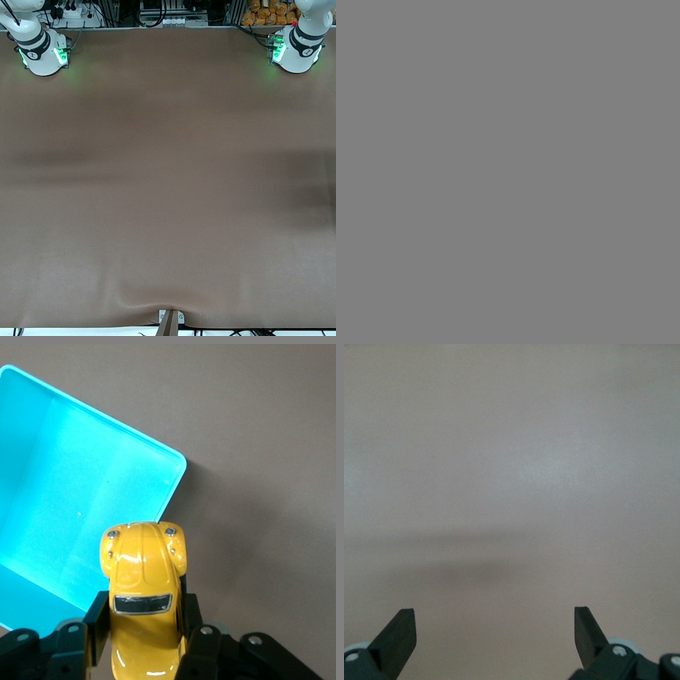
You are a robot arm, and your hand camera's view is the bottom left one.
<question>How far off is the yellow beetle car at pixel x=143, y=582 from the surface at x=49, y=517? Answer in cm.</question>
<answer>35.1 centimetres</answer>
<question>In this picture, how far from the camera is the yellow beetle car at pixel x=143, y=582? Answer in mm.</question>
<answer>140 millimetres</answer>
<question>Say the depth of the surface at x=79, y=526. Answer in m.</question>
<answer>0.436 metres</answer>
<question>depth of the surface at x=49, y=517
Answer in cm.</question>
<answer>44.0 centimetres</answer>
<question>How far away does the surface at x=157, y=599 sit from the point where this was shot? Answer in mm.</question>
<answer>140 millimetres</answer>
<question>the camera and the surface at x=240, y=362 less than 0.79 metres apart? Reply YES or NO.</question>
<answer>YES</answer>
